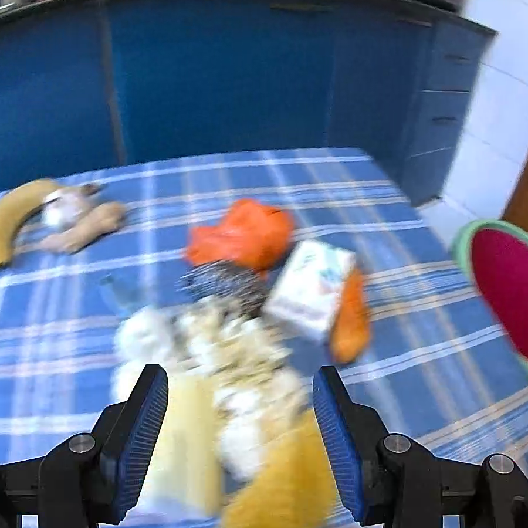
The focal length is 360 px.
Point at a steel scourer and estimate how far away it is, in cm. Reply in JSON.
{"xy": [223, 287], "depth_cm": 25.2}
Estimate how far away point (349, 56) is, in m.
0.668
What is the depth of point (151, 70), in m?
0.497
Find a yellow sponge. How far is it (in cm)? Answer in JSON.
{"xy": [281, 501], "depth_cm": 15.1}
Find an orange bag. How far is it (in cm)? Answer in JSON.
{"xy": [246, 237], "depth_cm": 28.6}
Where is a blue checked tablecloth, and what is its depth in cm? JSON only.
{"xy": [29, 348], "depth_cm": 25.1}
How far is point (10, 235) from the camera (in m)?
0.331
